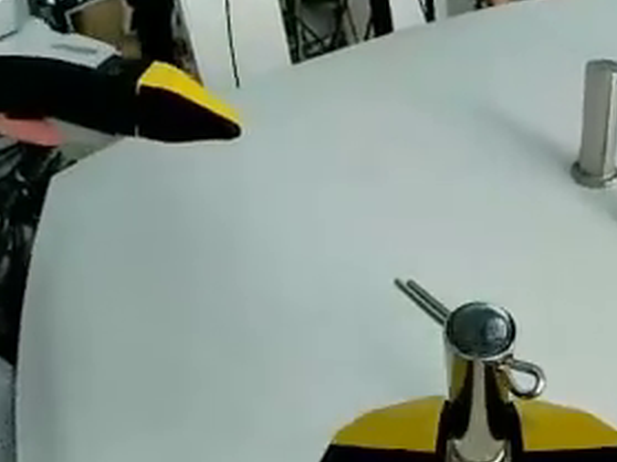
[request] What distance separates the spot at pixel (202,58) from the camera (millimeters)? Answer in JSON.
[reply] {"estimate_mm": 1891}
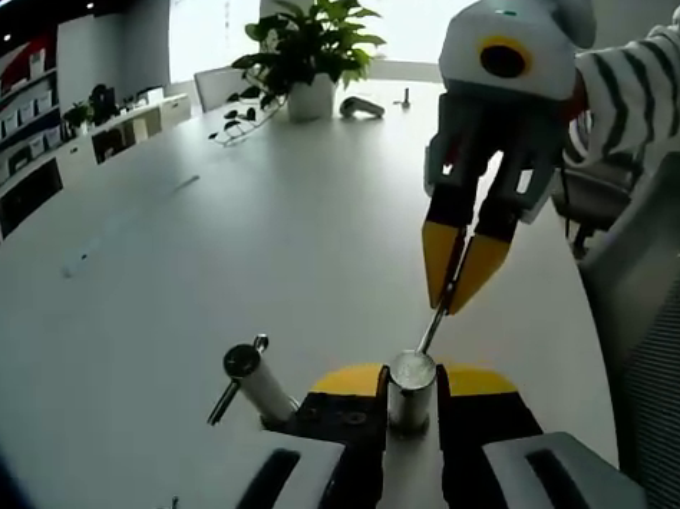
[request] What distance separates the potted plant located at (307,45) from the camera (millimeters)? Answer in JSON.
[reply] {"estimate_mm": 642}
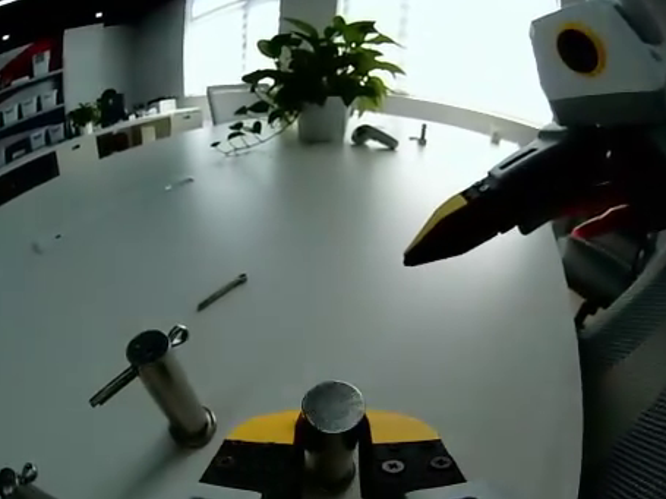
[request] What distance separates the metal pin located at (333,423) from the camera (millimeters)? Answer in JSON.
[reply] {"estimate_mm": 81}
